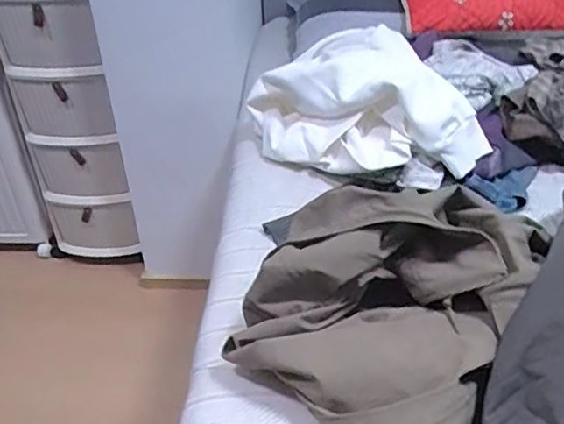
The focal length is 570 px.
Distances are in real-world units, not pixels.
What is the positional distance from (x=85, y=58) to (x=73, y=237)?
70.5cm

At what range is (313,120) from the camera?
105.1 centimetres

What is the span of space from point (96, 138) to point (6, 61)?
28.5 cm

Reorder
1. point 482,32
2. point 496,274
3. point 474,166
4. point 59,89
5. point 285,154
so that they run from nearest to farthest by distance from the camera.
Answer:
point 496,274, point 474,166, point 285,154, point 482,32, point 59,89

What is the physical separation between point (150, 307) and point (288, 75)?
0.970 m

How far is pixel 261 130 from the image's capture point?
1.100 m

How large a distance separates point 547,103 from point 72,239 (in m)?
1.446

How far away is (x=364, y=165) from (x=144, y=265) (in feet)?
3.348

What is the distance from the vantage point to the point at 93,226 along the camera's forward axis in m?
1.733

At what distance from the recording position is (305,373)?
57.0cm

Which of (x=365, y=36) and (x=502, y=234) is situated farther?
(x=365, y=36)

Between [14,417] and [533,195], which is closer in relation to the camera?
[533,195]

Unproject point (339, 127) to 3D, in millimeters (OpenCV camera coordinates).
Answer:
(98, -145, 969)

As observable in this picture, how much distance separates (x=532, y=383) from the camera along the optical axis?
55.0 cm

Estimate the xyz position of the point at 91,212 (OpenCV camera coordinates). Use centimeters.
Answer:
(-56.6, 0.1, 167.9)

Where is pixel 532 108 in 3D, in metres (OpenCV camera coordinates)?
(0.425, -0.176, 0.962)

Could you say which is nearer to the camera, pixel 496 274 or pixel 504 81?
pixel 496 274

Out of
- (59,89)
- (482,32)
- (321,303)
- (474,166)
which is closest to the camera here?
(321,303)

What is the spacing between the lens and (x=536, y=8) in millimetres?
1315

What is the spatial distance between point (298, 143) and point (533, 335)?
1.858ft

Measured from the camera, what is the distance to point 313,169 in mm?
1003

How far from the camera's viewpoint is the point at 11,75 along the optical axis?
1475 mm

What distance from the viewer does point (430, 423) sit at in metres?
0.519
